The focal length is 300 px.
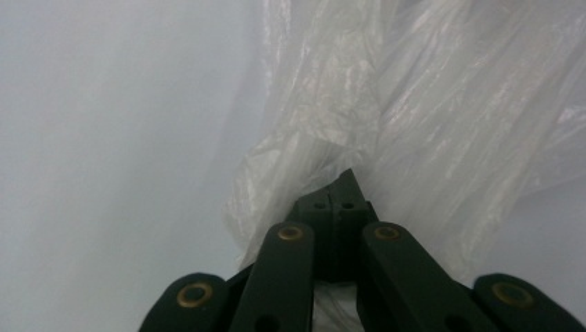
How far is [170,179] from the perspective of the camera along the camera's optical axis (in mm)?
126

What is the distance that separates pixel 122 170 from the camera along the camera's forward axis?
5.14 inches

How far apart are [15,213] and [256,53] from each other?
0.430 ft

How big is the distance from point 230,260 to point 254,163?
3.6 centimetres

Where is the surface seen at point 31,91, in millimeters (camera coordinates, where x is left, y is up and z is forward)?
(126, 36, 143)

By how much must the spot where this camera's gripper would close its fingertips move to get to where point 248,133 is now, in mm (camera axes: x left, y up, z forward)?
(27, 20, 3)

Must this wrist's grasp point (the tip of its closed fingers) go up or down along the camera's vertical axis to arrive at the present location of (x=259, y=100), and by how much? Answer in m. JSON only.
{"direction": "up", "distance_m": 0.034}

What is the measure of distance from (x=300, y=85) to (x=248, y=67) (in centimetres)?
3.1

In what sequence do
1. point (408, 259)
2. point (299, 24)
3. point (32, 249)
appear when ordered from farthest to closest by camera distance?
point (32, 249) → point (299, 24) → point (408, 259)

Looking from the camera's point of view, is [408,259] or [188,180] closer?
[408,259]

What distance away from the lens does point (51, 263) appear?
0.130 metres

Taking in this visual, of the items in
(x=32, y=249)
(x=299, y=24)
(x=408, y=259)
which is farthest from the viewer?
(x=32, y=249)

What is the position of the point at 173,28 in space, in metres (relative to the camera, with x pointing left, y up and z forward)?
(0.054, 0.062, 0.135)

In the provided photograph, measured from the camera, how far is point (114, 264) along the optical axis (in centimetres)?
12.6

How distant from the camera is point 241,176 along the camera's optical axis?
0.106m

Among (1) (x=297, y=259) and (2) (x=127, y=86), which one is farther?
(2) (x=127, y=86)

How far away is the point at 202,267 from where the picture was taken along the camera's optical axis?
120mm

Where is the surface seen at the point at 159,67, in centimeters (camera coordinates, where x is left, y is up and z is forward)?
(6.0, 4.4, 13.4)

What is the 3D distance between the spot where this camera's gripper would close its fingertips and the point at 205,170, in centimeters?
4.8

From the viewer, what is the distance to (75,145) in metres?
0.135

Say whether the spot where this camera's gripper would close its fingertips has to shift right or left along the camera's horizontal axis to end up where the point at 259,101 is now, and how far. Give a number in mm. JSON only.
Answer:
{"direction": "left", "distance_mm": 23}

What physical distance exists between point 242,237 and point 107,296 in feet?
0.239

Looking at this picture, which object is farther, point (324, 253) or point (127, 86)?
point (127, 86)

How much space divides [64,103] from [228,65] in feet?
0.267

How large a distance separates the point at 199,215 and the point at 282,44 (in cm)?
7.4

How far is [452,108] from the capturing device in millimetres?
107

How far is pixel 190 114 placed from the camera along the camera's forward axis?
0.422 feet
